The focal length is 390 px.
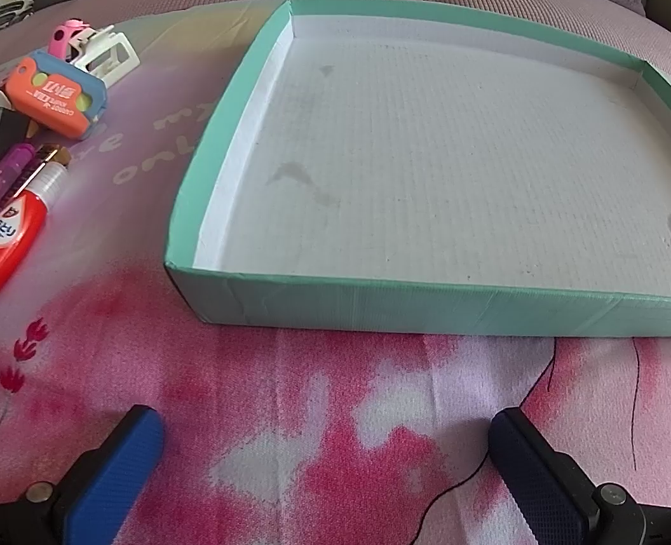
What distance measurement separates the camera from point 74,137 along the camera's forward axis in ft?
0.616

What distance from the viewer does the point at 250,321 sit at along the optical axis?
0.375 ft

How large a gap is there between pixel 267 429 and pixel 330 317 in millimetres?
36

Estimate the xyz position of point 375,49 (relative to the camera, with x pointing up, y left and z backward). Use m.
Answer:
(0.148, -0.027, -0.229)

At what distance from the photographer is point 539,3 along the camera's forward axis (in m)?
0.395

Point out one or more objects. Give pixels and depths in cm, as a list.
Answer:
- teal tray (443, 303): 10.0 cm
- bottle (7, 239): 13.1 cm

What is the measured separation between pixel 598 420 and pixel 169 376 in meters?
0.138

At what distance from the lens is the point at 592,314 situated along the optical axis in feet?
0.327

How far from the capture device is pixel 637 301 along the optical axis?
91 mm

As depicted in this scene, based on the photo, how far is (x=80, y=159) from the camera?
0.595 feet

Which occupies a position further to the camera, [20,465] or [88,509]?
[20,465]

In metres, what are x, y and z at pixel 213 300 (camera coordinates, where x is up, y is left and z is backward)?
(-0.008, 0.034, -0.106)

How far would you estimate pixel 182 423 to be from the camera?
0.102 metres

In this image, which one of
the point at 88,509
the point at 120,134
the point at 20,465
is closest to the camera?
the point at 88,509

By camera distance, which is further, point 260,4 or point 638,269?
point 260,4

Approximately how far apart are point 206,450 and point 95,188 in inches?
5.54

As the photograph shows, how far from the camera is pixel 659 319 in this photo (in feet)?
0.323

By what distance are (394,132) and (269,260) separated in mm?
88
